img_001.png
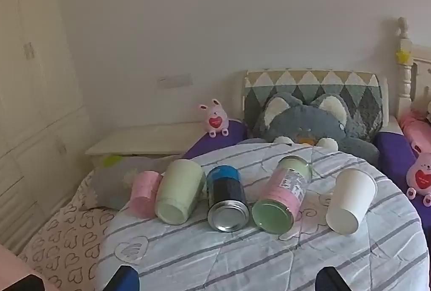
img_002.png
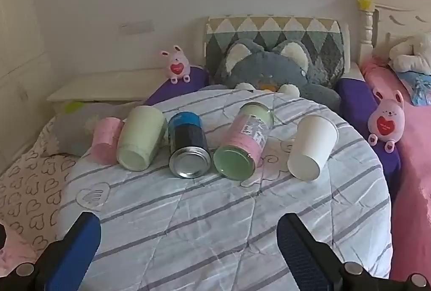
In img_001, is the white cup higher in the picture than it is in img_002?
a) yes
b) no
b
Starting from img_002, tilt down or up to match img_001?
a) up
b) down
a
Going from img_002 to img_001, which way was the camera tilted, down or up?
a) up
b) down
a
